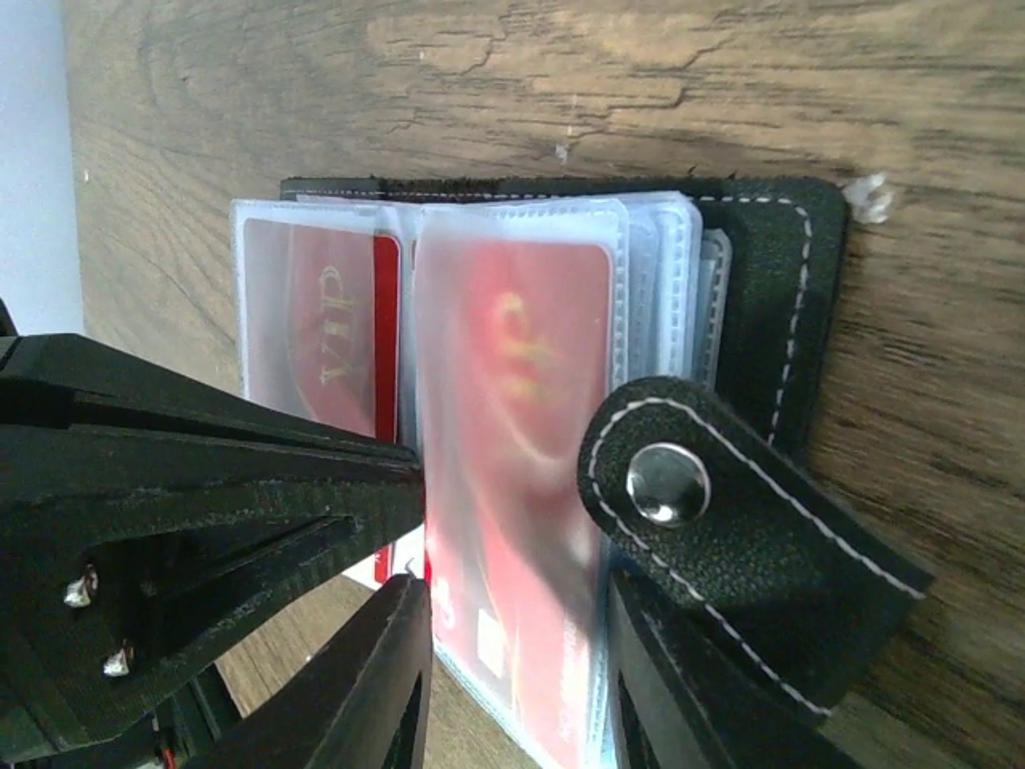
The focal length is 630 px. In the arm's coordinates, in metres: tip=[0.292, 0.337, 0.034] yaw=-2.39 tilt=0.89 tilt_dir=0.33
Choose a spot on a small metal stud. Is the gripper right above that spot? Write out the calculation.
Small metal stud: pixel (667, 476)
Where the gripper would land: (557, 594)
Error right in the picture ~ 0.026 m
Error up in the picture ~ 0.026 m
Picture right, in the arm's axes = (cos(yaw), sin(yaw)) = (cos(-2.39), sin(-2.39)) = (-0.731, -0.683)
Picture up, in the arm's axes = (-sin(yaw), cos(yaw)) = (0.683, -0.731)
Move = error right * picture right + error up * picture up = 0.026 * (-0.731, -0.683) + 0.026 * (0.683, -0.731) = (-0.001, -0.037) m
New position = tip + move = (0.292, 0.337) + (-0.001, -0.037) = (0.291, 0.300) m
Distance to move = sqrt((-0.001)**2 + (-0.037)**2) = 0.037 m
Lined up (within 0.02 m)? 0.037 >= 0.02, so no
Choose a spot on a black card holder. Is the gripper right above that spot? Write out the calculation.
Black card holder: pixel (785, 225)
Where the gripper would land: (557, 594)
Error right in the picture ~ 0.031 m
Error up in the picture ~ 0.055 m
Picture right, in the arm's axes = (cos(yaw), sin(yaw)) = (cos(-2.39), sin(-2.39)) = (-0.731, -0.683)
Picture up, in the arm's axes = (-sin(yaw), cos(yaw)) = (0.683, -0.731)
Move = error right * picture right + error up * picture up = 0.031 * (-0.731, -0.683) + 0.055 * (0.683, -0.731) = (0.015, -0.061) m
New position = tip + move = (0.292, 0.337) + (0.015, -0.061) = (0.307, 0.276) m
Distance to move = sqrt(0.015**2 + (-0.061)**2) = 0.063 m
Lined up (within 0.02 m)? 0.063 >= 0.02, so no
